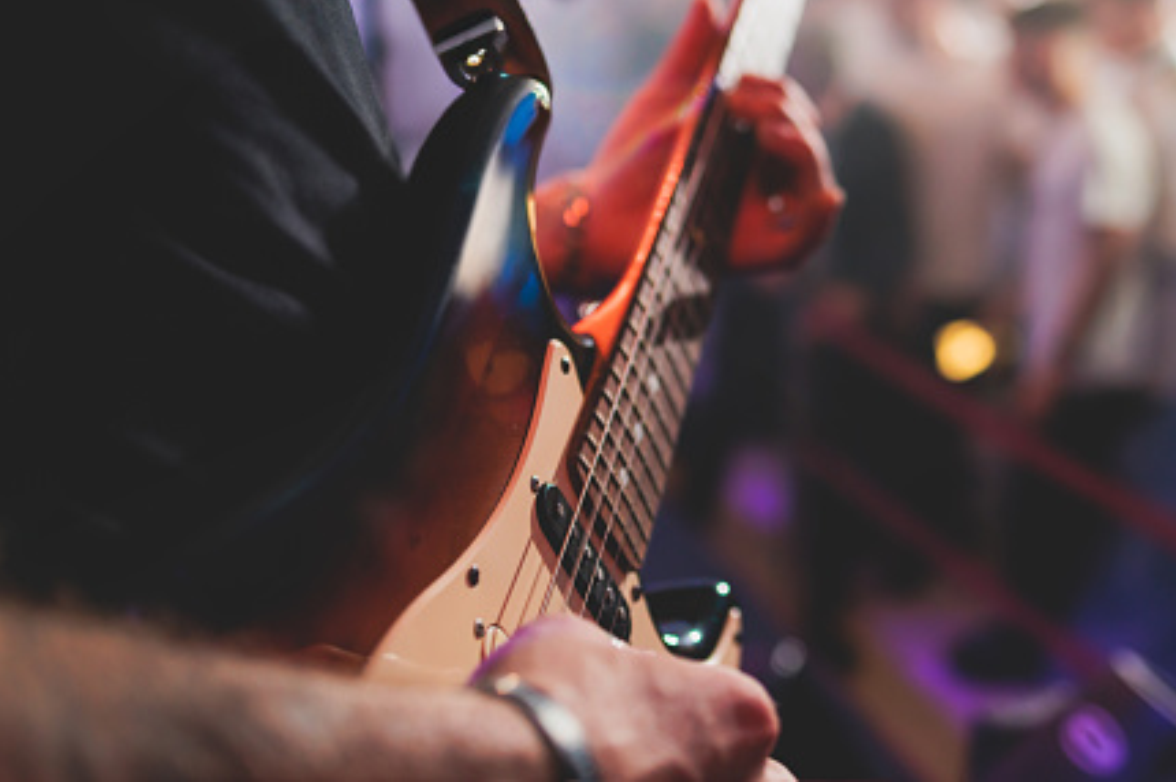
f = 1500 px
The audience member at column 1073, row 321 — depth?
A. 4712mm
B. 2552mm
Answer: B. 2552mm
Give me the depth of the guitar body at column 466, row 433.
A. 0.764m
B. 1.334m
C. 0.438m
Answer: A. 0.764m
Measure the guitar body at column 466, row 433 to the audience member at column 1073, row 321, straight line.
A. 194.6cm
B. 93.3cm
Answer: A. 194.6cm
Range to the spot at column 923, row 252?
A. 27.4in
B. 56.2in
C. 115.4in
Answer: C. 115.4in
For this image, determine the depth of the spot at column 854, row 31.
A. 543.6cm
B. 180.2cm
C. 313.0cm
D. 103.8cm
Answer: C. 313.0cm
